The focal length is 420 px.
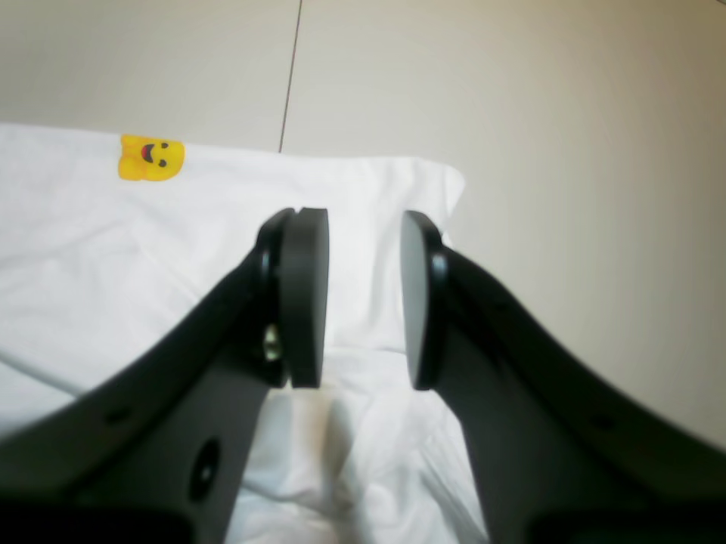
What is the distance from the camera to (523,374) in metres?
0.06

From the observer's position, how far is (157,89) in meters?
0.27

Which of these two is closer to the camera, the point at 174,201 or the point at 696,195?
the point at 174,201

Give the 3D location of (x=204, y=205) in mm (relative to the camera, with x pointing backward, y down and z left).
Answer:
(-230, -37, 88)

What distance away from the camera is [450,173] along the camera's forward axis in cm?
26.9

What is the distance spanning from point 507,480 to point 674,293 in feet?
1.00

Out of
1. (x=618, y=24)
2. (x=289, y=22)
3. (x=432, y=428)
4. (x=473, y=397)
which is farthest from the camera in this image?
(x=618, y=24)

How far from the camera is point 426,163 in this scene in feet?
0.89

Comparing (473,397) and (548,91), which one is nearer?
(473,397)

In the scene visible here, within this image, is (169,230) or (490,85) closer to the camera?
(169,230)

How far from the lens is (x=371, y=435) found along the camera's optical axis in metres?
0.20

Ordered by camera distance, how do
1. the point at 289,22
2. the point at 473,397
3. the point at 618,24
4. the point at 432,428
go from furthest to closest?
the point at 618,24 → the point at 289,22 → the point at 432,428 → the point at 473,397

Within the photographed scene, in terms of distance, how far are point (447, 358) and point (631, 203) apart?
1.038 ft

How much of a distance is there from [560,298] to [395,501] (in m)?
0.17

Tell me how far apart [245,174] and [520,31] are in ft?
1.07

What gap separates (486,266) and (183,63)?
24.4 cm

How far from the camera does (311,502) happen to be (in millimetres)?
183

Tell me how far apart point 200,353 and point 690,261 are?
1.228 feet

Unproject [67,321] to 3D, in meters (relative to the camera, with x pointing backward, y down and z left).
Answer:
(-0.169, 0.020, 0.122)

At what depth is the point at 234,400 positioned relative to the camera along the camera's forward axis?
7.9 centimetres

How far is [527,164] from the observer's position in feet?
1.05

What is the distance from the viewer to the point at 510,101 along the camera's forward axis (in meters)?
0.35

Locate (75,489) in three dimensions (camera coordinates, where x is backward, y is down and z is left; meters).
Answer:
(-0.043, 0.023, 0.030)
